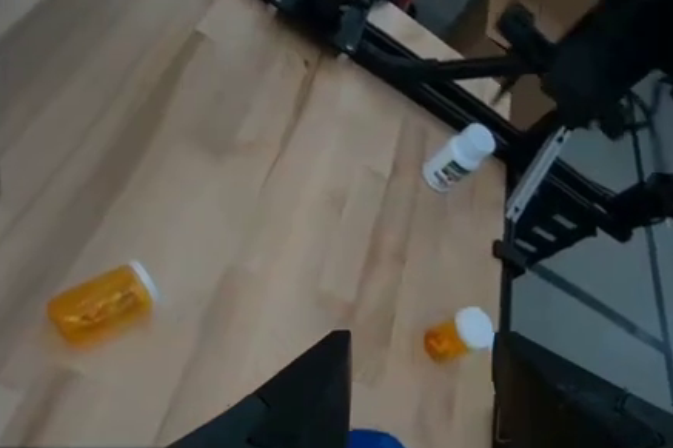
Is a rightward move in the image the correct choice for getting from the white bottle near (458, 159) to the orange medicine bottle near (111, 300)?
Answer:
no
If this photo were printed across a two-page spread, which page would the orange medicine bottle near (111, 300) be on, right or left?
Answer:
left
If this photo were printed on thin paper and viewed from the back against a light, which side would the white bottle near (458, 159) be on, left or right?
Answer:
left
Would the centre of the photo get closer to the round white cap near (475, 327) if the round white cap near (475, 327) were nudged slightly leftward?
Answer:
yes
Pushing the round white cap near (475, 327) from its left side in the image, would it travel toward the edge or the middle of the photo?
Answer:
the edge
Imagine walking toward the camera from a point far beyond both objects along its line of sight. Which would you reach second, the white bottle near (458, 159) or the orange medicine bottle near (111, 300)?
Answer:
the orange medicine bottle
